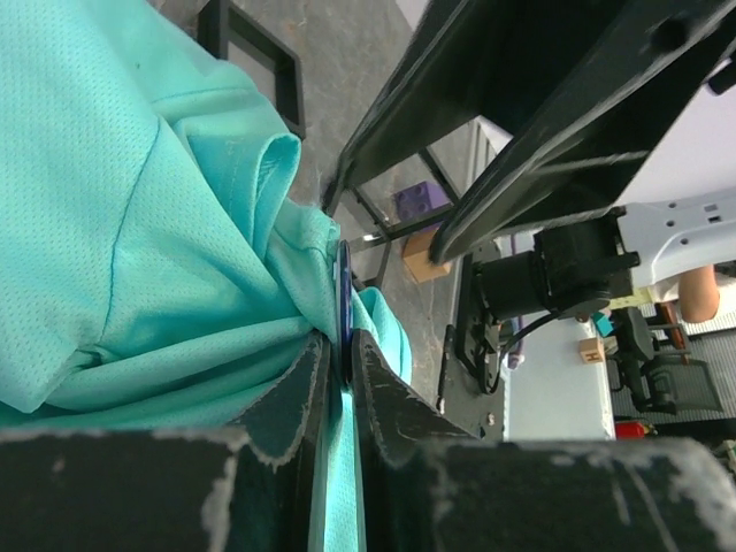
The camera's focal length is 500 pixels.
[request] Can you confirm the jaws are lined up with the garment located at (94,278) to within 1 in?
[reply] No
